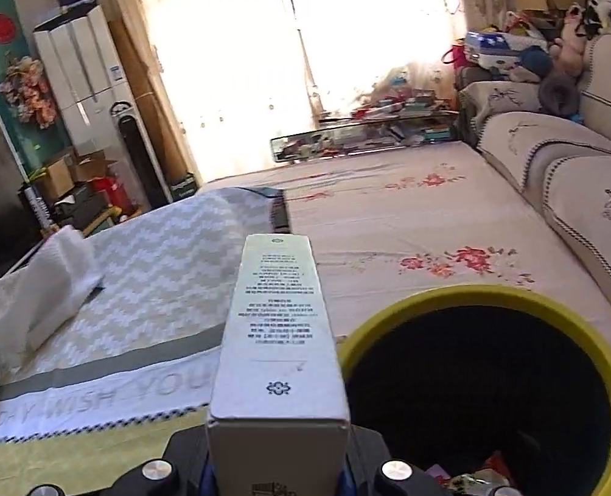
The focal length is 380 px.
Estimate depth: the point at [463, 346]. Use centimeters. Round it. It's roughly 31 cm from the lens.
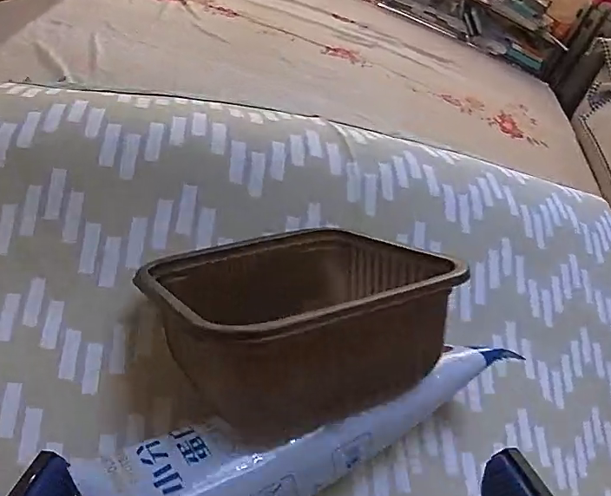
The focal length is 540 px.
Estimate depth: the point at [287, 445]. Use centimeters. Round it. It's roughly 12 cm from the lens.
